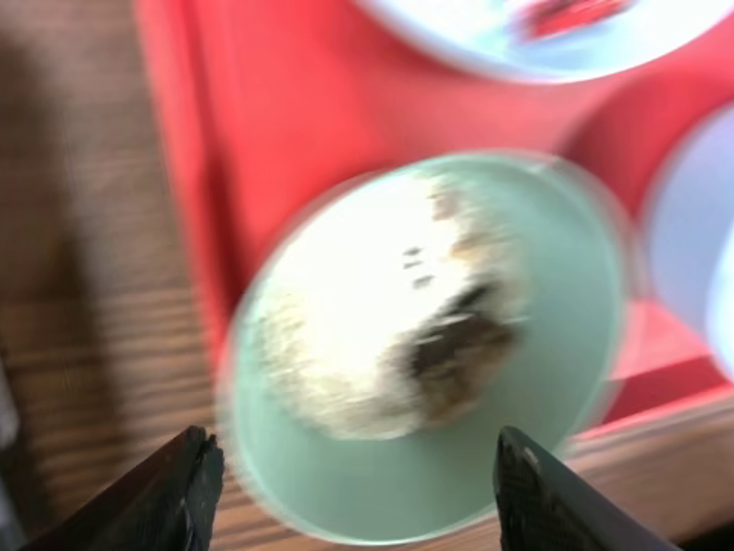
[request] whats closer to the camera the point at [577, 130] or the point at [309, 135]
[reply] The point at [309, 135]
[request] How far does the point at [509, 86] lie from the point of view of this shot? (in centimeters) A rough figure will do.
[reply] 16 centimetres
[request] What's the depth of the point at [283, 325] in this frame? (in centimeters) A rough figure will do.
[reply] 15 centimetres
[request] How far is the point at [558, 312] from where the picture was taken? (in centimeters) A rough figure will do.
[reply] 17 centimetres
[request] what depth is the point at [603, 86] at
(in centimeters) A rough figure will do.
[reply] 17 centimetres
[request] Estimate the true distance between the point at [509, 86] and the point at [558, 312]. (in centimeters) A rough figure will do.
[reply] 8 centimetres
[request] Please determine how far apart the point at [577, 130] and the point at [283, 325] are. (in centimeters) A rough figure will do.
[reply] 12 centimetres
